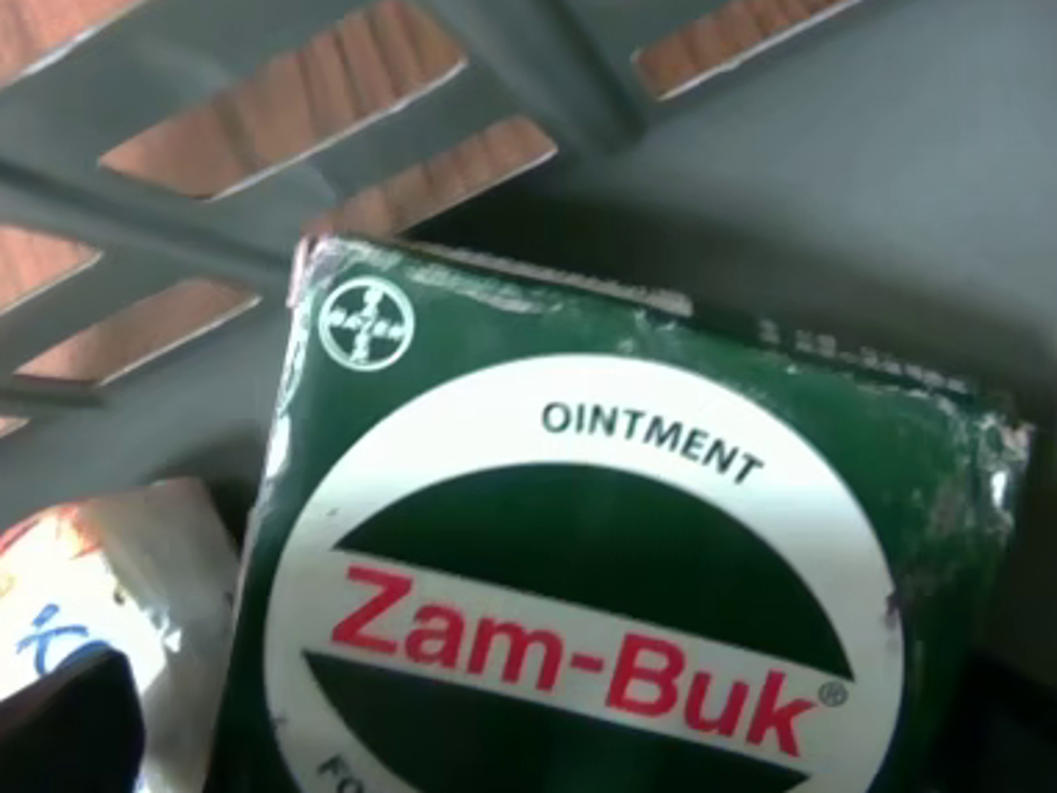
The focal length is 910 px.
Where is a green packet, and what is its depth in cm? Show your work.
Pixel: (636, 519)
Endpoints: (250, 548), (951, 689)
Apparent size = sqrt((951 - 250)^2 + (689 - 548)^2) = 715 px
Real size: about 6.1 cm
Distance = focal length * real size / apparent size = 910 * 6.1 / 715 = 7.8 cm
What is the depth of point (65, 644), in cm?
9.8
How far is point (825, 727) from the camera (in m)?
0.076
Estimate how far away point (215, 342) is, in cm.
10.4
